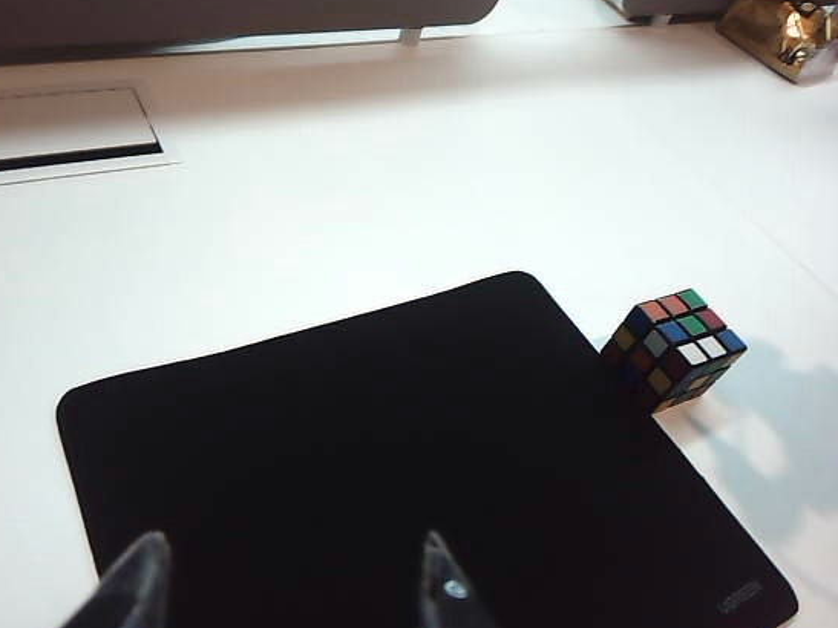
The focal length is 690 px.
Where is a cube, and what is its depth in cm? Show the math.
Position in the image: (673, 345)
Edges: (624, 393), (711, 309)
Size in pixels = √((711 − 624)² + (393 − 309)²) = 121 px
Real size ≈ 8.4 cm
Depth = focal length × real size ÷ size in pixels = 690 × 8.4 ÷ 121 = 47.9 cm
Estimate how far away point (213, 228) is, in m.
0.531
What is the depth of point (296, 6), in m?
0.682
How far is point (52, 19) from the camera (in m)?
0.590
